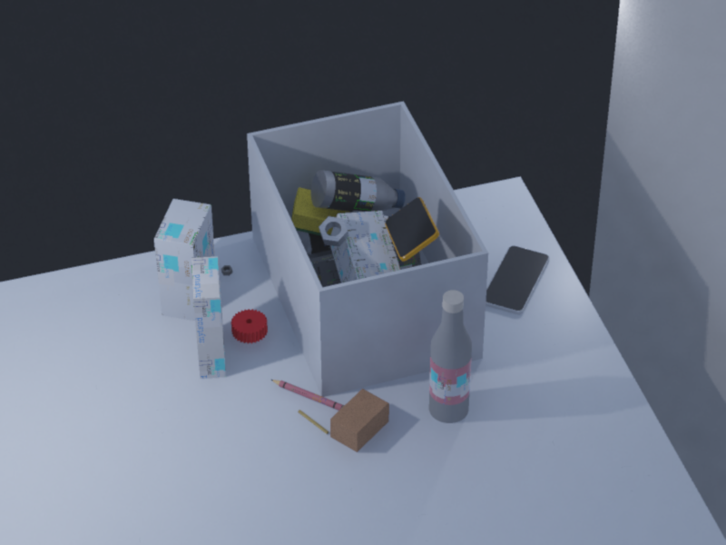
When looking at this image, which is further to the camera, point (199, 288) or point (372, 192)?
point (372, 192)

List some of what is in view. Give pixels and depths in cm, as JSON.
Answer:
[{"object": "phone", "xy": [515, 280], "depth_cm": 314.5}]

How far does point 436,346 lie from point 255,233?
0.488 m

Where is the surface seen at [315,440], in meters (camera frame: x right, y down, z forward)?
(-0.071, 0.248, 2.905)

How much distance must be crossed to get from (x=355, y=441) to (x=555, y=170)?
6.448ft

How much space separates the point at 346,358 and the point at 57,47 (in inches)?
94.15

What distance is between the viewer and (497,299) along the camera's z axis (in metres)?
3.113

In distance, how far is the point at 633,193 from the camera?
328.6 cm

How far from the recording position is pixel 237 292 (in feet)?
10.296

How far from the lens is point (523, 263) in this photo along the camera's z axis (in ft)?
10.411

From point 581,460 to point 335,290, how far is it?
0.440 meters

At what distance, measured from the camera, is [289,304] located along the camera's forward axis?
3.059 meters

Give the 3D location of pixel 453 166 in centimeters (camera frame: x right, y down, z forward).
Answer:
(21.8, -25.5, 472.5)

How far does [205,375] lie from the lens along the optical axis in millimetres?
2993

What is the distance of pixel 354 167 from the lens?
125.72 inches

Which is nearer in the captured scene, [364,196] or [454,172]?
[364,196]

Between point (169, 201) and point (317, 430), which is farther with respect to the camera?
point (169, 201)

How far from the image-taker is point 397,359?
9.732ft
